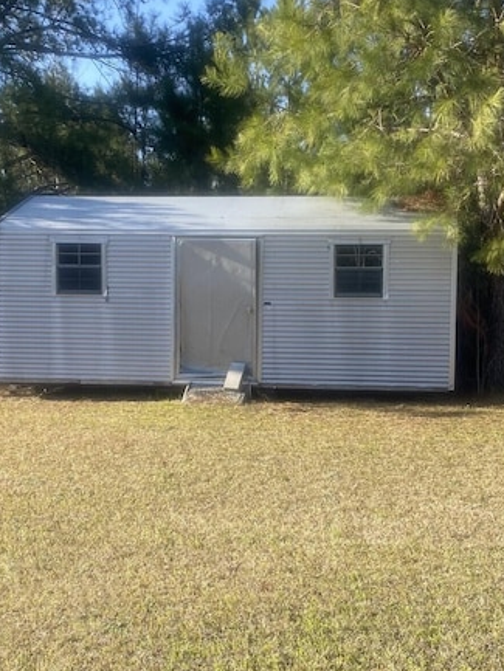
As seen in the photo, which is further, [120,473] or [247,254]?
[247,254]

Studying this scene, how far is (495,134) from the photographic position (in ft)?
31.3

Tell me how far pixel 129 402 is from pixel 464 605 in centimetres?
736

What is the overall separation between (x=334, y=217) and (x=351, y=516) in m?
6.30

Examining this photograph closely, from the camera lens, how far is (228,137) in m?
16.0

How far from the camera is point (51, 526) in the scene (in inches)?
213

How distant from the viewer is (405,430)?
9081 mm

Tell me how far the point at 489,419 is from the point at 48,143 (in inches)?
373

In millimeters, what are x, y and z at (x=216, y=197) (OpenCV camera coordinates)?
(-517, -1990, 12806)

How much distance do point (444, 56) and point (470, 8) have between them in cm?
78

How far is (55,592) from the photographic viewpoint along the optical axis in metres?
4.30

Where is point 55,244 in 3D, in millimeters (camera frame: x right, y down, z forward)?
(-2558, -1184, 11471)

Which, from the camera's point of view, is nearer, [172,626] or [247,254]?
[172,626]

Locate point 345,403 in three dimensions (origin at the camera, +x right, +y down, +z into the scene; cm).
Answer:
(115, 85, 1099)

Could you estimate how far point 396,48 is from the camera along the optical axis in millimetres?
9977

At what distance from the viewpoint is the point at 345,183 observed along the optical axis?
10728 millimetres

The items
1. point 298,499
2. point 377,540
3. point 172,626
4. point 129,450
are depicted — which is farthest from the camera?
point 129,450

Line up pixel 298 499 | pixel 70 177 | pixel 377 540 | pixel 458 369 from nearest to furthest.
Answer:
pixel 377 540, pixel 298 499, pixel 458 369, pixel 70 177

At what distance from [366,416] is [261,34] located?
5144 mm

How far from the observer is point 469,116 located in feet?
31.7

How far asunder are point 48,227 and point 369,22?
4.74m

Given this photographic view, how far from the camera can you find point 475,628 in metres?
3.92

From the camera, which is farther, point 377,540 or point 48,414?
point 48,414
